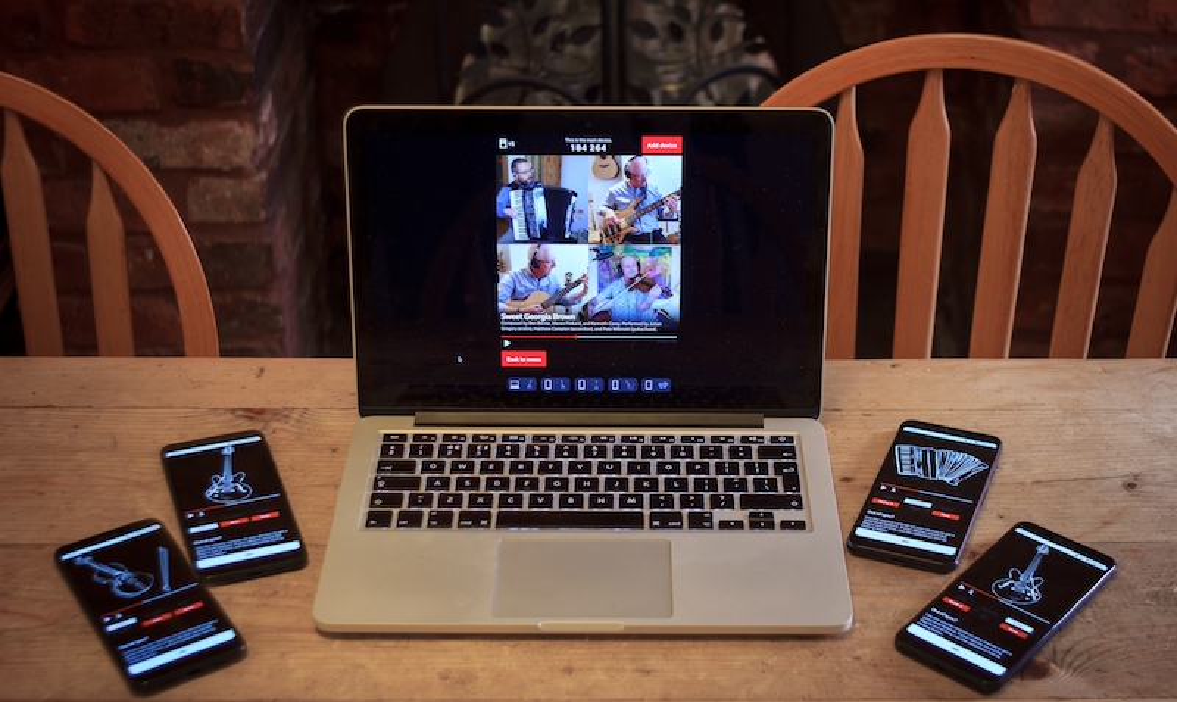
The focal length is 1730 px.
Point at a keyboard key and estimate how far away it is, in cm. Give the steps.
Pixel: (571, 520)
Edge pixels: (496, 521), (645, 520)
Span in pixels = √((645 − 496)² + (521 − 520)²) = 149 px
True span ≈ 9.2 cm
Distance = focal length × true span / span in pixels = 1730 × 9.2 / 149 = 106.8 cm
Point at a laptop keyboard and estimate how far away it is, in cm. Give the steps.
Pixel: (586, 481)
Edge pixels: (374, 481), (802, 486)
Span in pixels = √((802 − 374)² + (486 − 481)²) = 428 px
True span ≈ 27.0 cm
Distance = focal length × true span / span in pixels = 1730 × 27.0 / 428 = 109.1 cm
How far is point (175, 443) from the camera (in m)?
1.161
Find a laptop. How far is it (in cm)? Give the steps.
Pixel: (587, 376)
Edge pixels: (574, 632), (601, 111)
Span in pixels = √((601 − 574)² + (632 − 111)²) = 522 px
True span ≈ 33.5 cm
Distance = focal length × true span / span in pixels = 1730 × 33.5 / 522 = 111.0 cm
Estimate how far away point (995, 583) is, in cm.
102.5
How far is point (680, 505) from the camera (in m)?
1.074
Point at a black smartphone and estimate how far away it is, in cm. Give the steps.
Pixel: (1004, 605)
Edge pixels: (921, 661), (1092, 549)
Span in pixels = √((1092 − 921)² + (661 − 549)²) = 204 px
True span ≈ 11.9 cm
Distance = focal length × true span / span in pixels = 1730 × 11.9 / 204 = 100.9 cm
